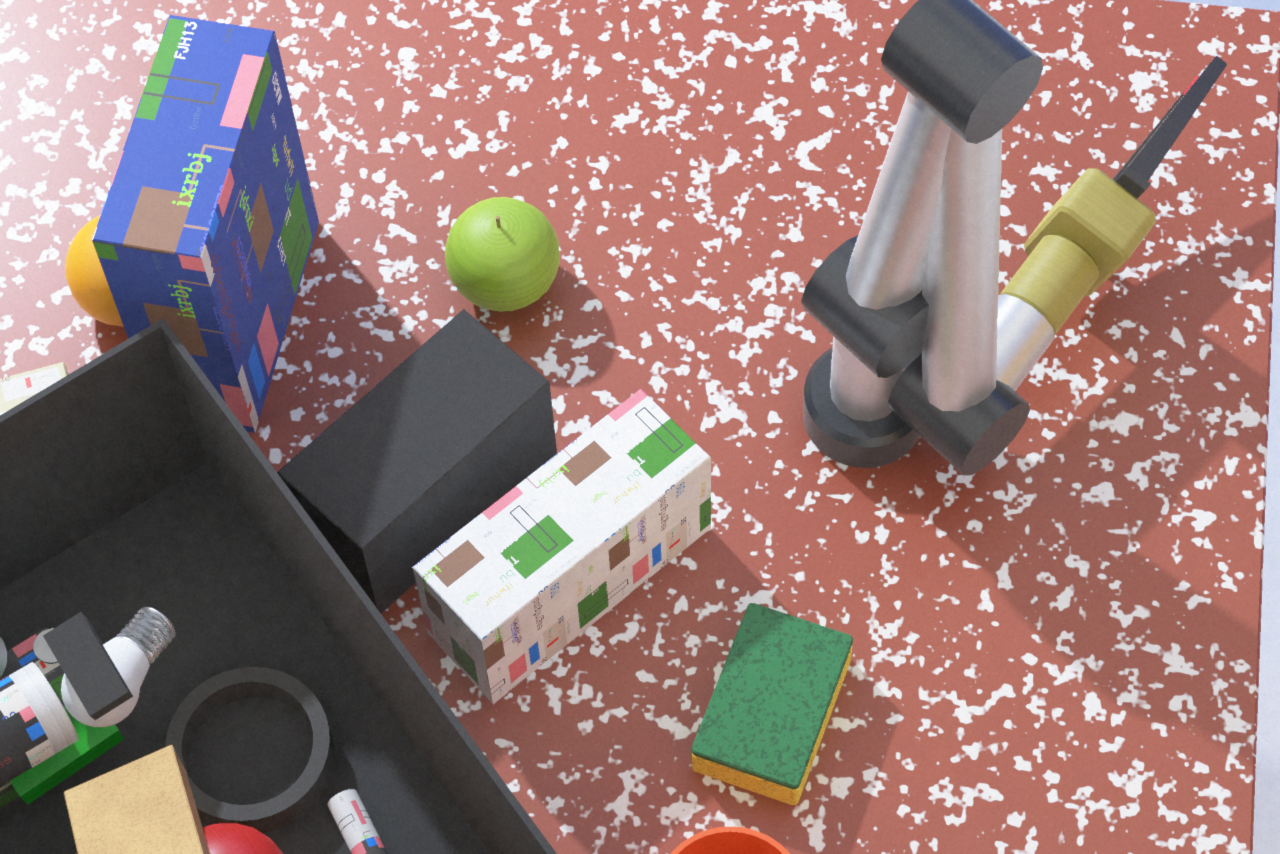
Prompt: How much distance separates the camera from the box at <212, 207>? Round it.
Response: 1.6 m

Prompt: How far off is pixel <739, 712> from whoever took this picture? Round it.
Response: 1.6 m

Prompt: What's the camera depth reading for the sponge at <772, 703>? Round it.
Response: 1.6 m

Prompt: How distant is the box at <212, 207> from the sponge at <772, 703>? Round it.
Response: 0.4 m

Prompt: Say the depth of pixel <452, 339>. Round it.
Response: 1.7 m

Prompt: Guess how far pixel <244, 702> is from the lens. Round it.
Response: 1.7 m

